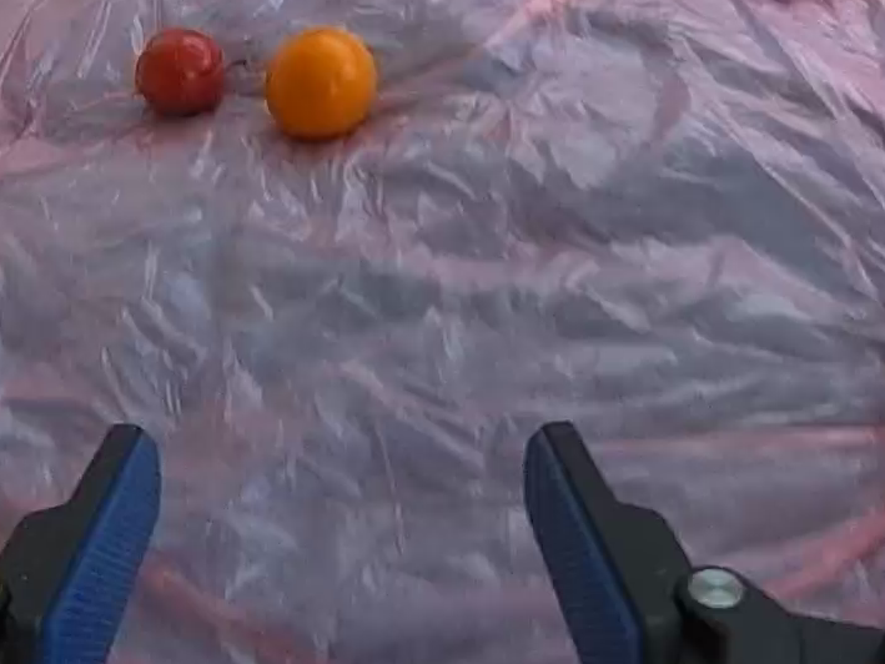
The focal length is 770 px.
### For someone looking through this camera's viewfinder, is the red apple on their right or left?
Left

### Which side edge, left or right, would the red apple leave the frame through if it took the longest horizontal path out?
Right

